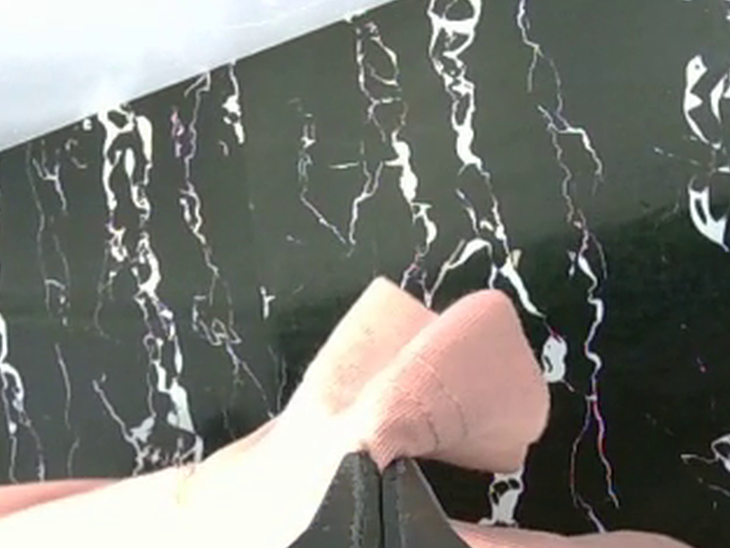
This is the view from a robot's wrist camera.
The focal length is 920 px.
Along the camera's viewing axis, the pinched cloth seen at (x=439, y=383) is eighteen centimetres out.
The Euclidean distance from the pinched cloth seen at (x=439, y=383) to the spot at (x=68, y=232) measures forty-three centimetres.
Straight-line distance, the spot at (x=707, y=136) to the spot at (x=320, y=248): nineteen centimetres.
